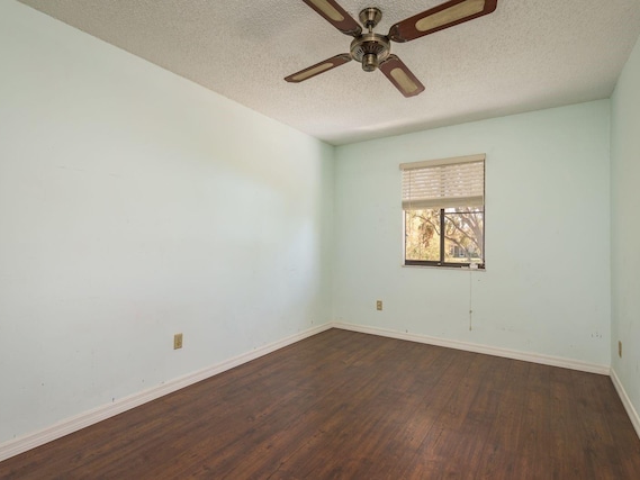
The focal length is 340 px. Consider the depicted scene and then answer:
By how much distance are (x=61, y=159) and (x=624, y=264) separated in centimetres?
384

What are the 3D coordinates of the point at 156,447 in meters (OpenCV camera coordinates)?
(-0.93, 1.18, 1.94)

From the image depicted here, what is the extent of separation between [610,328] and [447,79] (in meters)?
2.60

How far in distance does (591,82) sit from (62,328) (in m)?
4.19

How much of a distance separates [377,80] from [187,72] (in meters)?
1.48

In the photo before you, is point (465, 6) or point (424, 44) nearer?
point (465, 6)

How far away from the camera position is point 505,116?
11.3 ft

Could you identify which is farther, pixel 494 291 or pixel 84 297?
pixel 494 291

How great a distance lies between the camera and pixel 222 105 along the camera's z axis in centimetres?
304

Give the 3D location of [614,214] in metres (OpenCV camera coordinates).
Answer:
(2.44, -0.21, 2.76)

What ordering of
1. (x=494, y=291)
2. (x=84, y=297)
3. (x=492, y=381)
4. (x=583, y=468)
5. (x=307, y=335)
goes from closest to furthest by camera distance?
(x=583, y=468)
(x=84, y=297)
(x=492, y=381)
(x=494, y=291)
(x=307, y=335)

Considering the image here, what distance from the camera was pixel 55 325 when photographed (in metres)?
2.04

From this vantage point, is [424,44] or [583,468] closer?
[583,468]

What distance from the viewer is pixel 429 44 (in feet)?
7.20

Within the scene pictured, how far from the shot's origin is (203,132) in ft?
9.48

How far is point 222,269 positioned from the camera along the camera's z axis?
3.07m

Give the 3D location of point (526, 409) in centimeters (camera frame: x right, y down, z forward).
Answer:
(144, 118, 234)

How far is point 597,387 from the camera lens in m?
2.70

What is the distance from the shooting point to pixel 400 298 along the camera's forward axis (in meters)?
4.06

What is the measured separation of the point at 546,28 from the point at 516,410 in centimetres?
248

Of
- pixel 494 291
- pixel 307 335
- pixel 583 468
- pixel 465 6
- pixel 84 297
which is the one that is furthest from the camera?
pixel 307 335

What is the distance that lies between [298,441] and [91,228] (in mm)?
1853

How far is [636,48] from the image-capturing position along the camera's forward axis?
6.96ft
